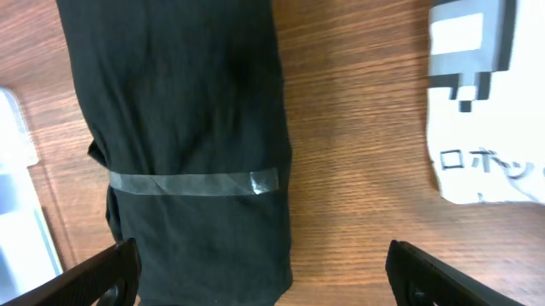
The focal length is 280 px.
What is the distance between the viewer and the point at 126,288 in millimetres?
85

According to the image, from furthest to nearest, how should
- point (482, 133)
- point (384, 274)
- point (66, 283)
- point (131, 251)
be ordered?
point (384, 274) → point (482, 133) → point (131, 251) → point (66, 283)

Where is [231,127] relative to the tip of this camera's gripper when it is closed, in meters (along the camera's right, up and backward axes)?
(-0.019, 0.047, -0.043)

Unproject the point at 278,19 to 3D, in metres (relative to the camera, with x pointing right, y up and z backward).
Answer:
(0.005, 0.081, -0.169)

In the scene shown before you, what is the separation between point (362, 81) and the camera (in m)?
0.162

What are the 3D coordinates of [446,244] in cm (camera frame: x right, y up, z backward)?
(10.6, -5.6, -16.4)

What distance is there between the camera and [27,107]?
0.239 meters

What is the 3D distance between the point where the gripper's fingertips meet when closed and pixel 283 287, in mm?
88

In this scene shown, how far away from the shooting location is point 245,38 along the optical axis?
0.130 m

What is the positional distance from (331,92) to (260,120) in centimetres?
5.5

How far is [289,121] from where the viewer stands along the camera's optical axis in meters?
0.178

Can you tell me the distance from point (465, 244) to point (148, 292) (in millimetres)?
197

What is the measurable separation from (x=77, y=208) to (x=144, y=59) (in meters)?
0.183

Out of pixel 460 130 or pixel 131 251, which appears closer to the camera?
pixel 131 251

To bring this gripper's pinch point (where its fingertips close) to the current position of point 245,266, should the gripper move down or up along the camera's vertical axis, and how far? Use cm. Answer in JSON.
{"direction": "down", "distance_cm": 3.1}

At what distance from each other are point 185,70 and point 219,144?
0.040 metres

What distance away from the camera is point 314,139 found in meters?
0.175

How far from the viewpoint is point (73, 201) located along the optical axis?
24.3 cm

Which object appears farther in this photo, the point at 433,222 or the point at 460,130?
the point at 433,222

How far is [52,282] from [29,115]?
24.8cm

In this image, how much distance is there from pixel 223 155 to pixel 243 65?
0.152 feet

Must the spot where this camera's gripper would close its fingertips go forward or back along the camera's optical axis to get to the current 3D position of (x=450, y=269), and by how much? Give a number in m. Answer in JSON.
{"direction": "back", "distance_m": 0.024}

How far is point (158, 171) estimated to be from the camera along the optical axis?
151 millimetres

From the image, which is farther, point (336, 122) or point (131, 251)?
point (336, 122)

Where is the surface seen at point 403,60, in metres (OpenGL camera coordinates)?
(0.075, 0.051, -0.154)

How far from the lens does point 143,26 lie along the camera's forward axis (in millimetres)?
132

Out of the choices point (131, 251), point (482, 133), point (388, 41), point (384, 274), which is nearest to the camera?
point (131, 251)
